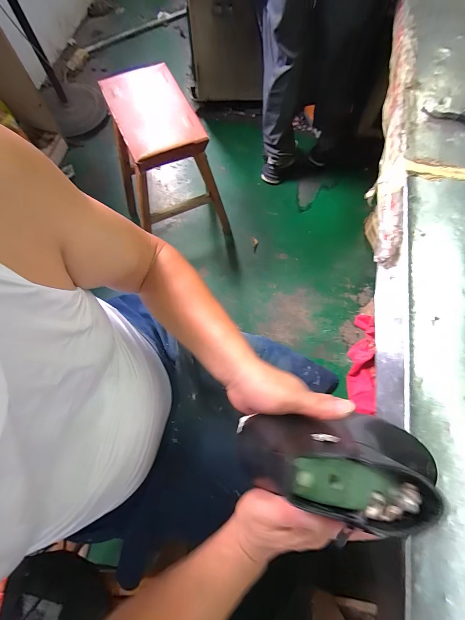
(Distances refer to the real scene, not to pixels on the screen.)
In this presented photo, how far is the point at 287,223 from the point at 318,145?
0.386 metres

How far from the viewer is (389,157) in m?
0.584

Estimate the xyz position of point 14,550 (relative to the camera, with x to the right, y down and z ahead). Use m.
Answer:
(-0.187, 0.207, 0.234)

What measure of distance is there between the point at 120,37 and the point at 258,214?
1507 millimetres

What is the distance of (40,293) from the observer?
23.0 cm

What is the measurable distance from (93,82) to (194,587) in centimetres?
244.1

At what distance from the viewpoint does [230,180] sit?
53.10 inches

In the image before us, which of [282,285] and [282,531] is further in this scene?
[282,285]

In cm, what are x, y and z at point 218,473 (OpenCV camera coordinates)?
(-2.4, 27.9, 46.7)

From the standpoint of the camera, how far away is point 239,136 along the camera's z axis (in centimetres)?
145.3

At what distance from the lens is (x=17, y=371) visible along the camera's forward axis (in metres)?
0.221

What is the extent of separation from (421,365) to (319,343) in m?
0.694

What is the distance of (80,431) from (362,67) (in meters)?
1.385

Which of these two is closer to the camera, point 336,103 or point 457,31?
point 457,31

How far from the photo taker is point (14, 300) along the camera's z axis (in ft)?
0.694

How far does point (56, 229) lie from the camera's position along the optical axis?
240 mm

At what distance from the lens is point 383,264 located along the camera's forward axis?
48.8 cm

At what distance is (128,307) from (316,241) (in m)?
0.962

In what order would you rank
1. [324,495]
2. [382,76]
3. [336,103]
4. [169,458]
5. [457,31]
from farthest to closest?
[336,103], [382,76], [457,31], [169,458], [324,495]

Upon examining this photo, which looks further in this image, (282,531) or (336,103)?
(336,103)

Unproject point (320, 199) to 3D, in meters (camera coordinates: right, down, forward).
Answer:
(0.406, -0.506, 1.303)

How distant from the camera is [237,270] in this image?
1.239 meters

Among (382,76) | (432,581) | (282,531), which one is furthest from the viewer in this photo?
(382,76)
